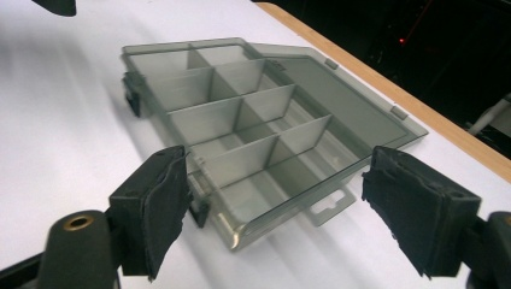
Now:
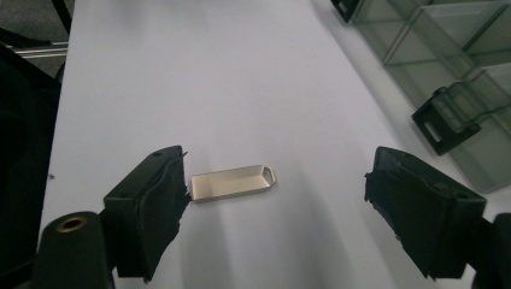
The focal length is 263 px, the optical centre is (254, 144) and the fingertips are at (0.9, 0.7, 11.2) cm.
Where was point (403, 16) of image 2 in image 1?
[161, 117]
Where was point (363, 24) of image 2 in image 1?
[151, 118]
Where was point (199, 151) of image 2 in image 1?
out of view
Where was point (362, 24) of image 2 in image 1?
[150, 118]
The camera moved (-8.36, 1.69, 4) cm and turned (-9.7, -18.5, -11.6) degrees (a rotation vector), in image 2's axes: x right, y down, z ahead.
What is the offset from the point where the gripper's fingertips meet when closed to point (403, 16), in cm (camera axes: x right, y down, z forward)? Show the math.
In image 1: (161, 117)
Lens distortion: small
Corrected for the turn = (161, 117) rotated by (9.7, 18.5, 11.6) degrees = (259, 64)
Shift in x = 259 − 403 = -144 px
Pixels from centre = 259 − 254 = 5 px
Depth = (focal length × move right − pixels from centre × move ahead) ÷ shift = (263 × (-8.36) − 5 × 4) ÷ (-144) = (-2198.68 − 20) ÷ (-144) = -2218.68 ÷ (-144) = 15.4 cm
Right of the camera = (x − centre x) × depth ÷ focal length = (403 − 254) × 15.4 ÷ 263 = 8.7 cm
Down from the camera = (y − centre y) × depth ÷ focal length = (16 − 144) × 15.4 ÷ 263 = -7.5 cm
Offset = (right, down, depth) − fingertips = (8.7, -7.5, 15.4) − (0.9, 0.7, 11.2) = (7.8, -8.2, 4.2) cm
Would closing now pinch that exact spot? no
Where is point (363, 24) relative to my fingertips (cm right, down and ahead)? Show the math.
In image 1: (151, 118)
Lens distortion: small
Corrected for the turn = (151, 118) rotated by (9.7, 18.5, 11.6) degrees = (250, 64)
Shift in x = 250 − 363 = -113 px
Pixels from centre = 250 − 254 = -4 px
Depth = (focal length × move right − pixels from centre × move ahead) ÷ shift = (263 × (-8.36) − (-4) × 4) ÷ (-113) = (-2198.68 − (-16)) ÷ (-113) = -2182.68 ÷ (-113) = 19.3 cm
Right of the camera = (x − centre x) × depth ÷ focal length = (363 − 254) × 19.3 ÷ 263 = 8.0 cm
Down from the camera = (y − centre y) × depth ÷ focal length = (24 − 144) × 19.3 ÷ 263 = -8.8 cm
Offset = (right, down, depth) − fingertips = (8.0, -8.8, 19.3) − (0.9, 0.7, 11.2) = (7.1, -9.5, 8.1) cm
Would closing now pinch that exact spot? no
